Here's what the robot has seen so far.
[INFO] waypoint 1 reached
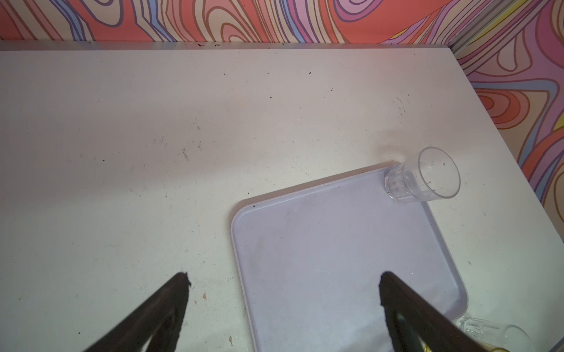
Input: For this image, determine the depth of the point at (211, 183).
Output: approx. 31.6 cm
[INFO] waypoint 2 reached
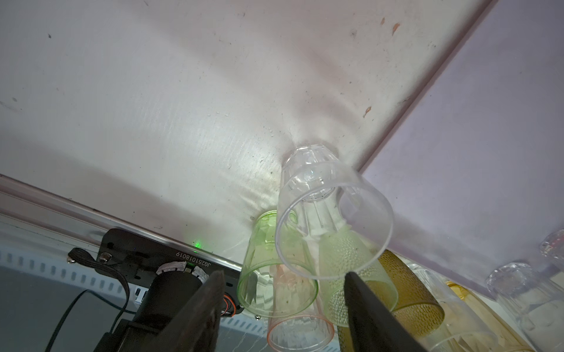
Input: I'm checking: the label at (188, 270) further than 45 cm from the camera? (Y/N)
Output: N
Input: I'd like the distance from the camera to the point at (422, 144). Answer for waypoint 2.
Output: approx. 20.6 cm
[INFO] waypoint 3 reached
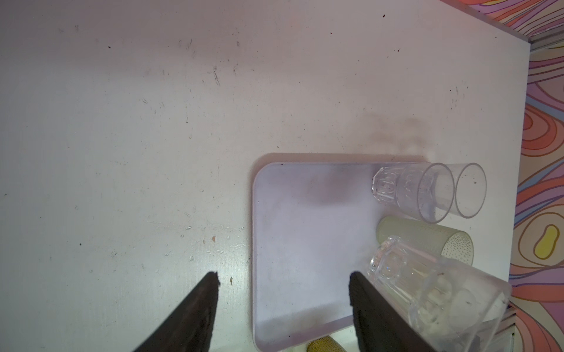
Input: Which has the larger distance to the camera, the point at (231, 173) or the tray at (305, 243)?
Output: the tray at (305, 243)
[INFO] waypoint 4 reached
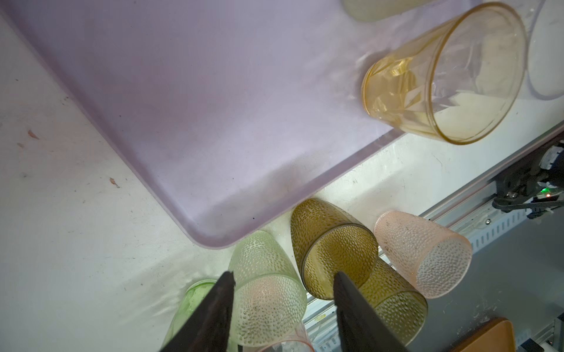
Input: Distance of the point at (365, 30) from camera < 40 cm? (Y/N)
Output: Y
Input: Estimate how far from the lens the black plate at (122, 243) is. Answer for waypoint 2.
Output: approx. 22.6 cm
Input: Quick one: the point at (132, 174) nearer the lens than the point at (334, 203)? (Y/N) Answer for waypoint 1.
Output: Y
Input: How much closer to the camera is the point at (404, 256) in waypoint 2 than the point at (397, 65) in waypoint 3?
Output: 9.5 cm
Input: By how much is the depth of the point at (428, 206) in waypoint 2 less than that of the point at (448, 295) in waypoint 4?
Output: 11.1 cm
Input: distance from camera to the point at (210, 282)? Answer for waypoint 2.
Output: approx. 8.5 cm
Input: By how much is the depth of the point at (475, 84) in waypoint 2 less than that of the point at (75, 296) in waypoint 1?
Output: 5.6 cm
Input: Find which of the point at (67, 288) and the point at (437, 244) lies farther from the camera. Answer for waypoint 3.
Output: the point at (437, 244)
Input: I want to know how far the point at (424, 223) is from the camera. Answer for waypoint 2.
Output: approx. 25.4 cm
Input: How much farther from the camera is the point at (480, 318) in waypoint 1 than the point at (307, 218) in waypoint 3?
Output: 5.4 cm
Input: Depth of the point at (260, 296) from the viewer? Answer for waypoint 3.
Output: approx. 29.1 cm
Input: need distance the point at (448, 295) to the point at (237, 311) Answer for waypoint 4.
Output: approx. 38.7 cm
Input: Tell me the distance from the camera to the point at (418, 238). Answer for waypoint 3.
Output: approx. 28.8 cm
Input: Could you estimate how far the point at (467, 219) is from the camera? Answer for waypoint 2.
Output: approx. 25.7 cm
